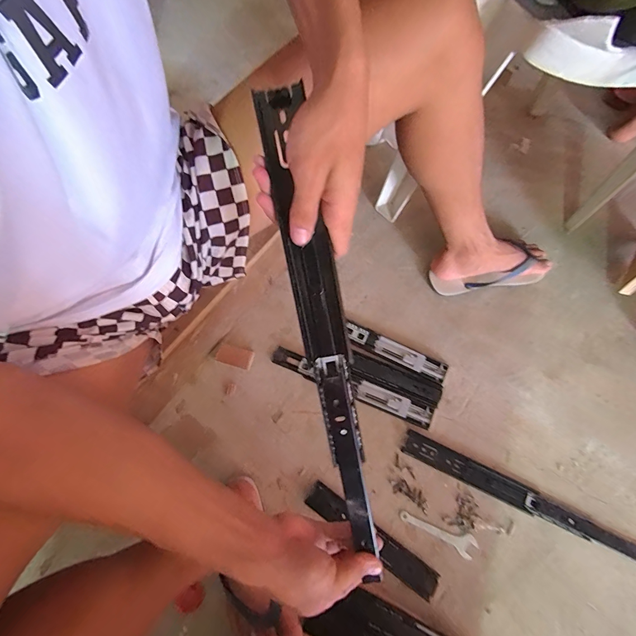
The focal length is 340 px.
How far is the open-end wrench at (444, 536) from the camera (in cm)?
59.2
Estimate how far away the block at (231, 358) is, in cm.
66.5
